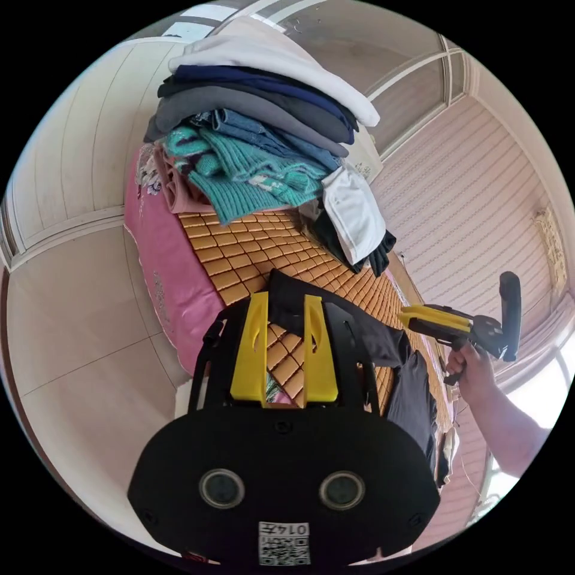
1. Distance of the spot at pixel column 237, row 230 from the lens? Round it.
That's 29 centimeters.
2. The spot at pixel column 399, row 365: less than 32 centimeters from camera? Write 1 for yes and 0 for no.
0
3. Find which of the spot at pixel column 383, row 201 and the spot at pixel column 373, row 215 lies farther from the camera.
The spot at pixel column 383, row 201, I'd say.
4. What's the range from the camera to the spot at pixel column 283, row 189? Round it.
Approximately 25 centimeters.
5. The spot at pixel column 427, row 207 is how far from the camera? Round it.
115 centimeters, roughly.
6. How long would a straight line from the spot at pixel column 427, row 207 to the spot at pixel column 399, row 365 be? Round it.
I'd say 160 centimeters.
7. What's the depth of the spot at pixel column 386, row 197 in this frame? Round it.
134 centimeters or so.
